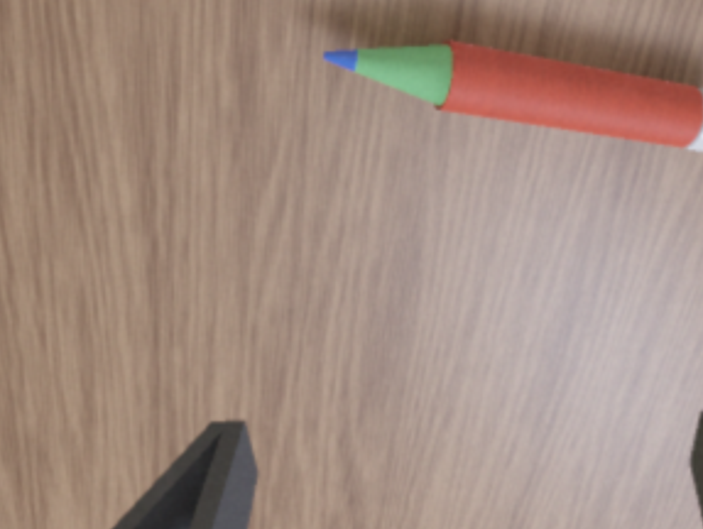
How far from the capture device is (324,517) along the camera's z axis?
275 millimetres

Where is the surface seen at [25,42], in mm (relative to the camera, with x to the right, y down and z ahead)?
(-62, -42, 187)

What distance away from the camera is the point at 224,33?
19.1 centimetres

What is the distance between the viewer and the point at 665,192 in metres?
0.228

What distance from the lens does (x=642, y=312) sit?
25.0cm

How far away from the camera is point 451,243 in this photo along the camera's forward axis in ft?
0.744

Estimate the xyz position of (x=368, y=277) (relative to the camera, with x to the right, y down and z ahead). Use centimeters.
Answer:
(0.5, 0.4, 22.9)

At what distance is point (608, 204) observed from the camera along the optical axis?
0.228 metres

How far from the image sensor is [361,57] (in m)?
0.188

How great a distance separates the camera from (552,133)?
0.214 meters
